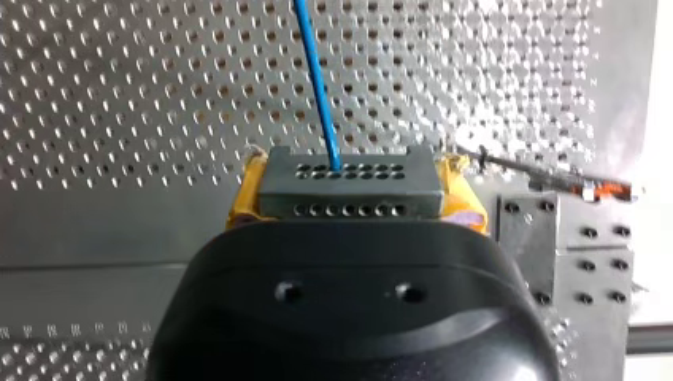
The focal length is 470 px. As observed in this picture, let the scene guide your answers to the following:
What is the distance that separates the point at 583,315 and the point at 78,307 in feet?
1.454

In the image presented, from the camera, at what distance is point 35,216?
390 mm

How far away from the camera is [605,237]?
419mm

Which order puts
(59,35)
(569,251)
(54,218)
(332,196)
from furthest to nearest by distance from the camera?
(569,251) > (54,218) > (59,35) > (332,196)

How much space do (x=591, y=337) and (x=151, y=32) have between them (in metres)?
0.458

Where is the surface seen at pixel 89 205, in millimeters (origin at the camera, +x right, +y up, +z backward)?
(-201, -8, -390)

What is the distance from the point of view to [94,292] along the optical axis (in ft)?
1.327

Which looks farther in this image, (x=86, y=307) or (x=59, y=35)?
(x=86, y=307)

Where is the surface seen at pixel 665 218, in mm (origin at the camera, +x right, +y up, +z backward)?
(305, -21, -440)

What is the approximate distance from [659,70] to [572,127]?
94 millimetres

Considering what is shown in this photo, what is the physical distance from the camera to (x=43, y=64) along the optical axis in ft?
1.204

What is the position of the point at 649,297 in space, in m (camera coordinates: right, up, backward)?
(0.304, -0.099, -0.460)

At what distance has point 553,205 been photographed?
0.406 m

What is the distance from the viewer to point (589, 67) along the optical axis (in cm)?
39.1

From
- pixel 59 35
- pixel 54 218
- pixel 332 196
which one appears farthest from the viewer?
pixel 54 218

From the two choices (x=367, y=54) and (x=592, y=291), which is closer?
(x=367, y=54)

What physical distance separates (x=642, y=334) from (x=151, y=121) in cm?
50.1

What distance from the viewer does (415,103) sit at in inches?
15.31

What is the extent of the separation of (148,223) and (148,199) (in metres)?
0.020

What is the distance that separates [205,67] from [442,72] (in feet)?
0.618

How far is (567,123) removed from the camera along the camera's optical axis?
399 millimetres

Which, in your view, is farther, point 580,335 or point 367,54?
point 580,335

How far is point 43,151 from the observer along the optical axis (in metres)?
0.380
